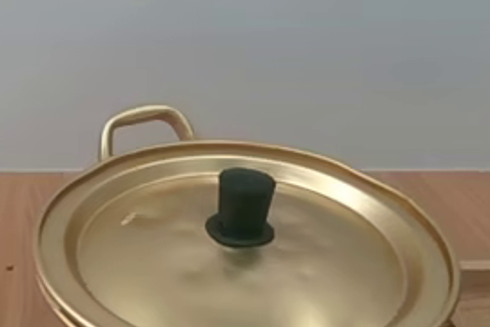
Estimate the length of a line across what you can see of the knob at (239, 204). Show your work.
Actual size ≈ 3.2 cm
Edges: (238, 248), (241, 168)
Apparent size = sqrt((241 - 238)^2 + (248 - 168)^2) = 80 px
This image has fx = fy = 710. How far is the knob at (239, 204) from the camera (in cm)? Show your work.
Distance from the camera = focal length * actual size / apparent size = 710 * 3.2 / 80 = 28.4 cm
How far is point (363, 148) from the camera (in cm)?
49.7
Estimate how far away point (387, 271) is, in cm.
27.9
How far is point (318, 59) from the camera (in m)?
0.46
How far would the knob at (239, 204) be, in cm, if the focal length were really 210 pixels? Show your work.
Distance from the camera = focal length * actual size / apparent size = 210 * 3.2 / 80 = 8.4 cm
